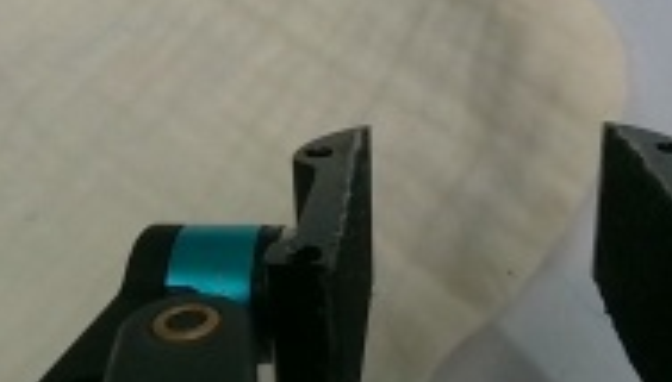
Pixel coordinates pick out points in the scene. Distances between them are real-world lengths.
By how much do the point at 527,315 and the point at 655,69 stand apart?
51 millimetres

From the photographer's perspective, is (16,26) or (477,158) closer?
(477,158)

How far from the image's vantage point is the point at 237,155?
143mm

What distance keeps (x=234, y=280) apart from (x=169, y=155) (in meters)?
0.072

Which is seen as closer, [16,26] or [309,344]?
[309,344]

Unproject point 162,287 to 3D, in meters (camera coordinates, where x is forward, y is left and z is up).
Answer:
(0.080, 0.017, -0.010)

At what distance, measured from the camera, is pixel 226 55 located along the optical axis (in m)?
0.152

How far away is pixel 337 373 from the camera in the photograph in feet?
0.243

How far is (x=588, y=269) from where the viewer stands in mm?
124

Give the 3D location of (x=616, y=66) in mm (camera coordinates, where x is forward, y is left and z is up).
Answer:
(136, -51, 23)

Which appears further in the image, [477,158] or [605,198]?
[477,158]

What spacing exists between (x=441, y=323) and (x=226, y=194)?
45 mm

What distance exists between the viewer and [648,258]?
0.083m

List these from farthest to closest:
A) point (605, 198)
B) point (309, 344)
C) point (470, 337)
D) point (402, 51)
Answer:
point (402, 51) → point (470, 337) → point (605, 198) → point (309, 344)

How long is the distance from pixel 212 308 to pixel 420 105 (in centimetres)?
7.8

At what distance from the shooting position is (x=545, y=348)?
121 mm

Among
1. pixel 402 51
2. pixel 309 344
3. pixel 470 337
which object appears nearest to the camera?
pixel 309 344

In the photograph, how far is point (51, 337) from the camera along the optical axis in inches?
5.38

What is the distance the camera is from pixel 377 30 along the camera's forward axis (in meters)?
0.148

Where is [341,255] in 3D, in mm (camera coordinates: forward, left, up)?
(77, -1, -6)

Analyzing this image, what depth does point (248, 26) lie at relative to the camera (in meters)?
0.154

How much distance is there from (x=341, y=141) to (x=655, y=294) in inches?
1.64

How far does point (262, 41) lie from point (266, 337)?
8.7cm
